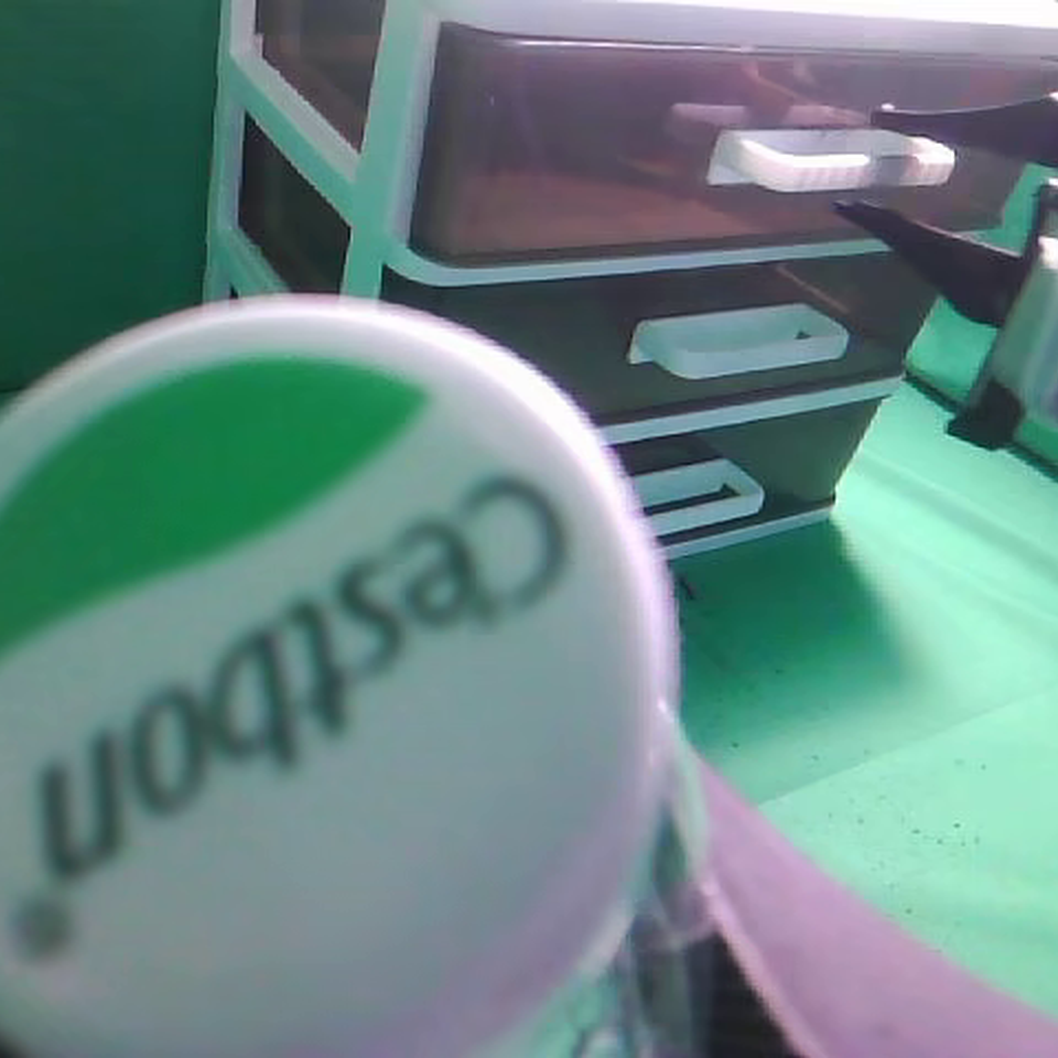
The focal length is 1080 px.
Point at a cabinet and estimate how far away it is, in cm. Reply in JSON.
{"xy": [382, 166], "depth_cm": 39.9}
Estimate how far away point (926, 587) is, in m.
0.617
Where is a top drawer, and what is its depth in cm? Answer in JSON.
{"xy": [583, 135], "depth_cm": 39.3}
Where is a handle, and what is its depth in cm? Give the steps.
Pixel: (829, 157)
Edges: (708, 163), (955, 158)
Size in the image = √((955 - 708)² + (163 - 158)²) = 247 px
Real size ≈ 10.4 cm
Depth = focal length × real size / size in the image = 1080 × 10.4 / 247 = 45.5 cm
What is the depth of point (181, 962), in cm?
6.2
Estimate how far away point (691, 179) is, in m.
0.427
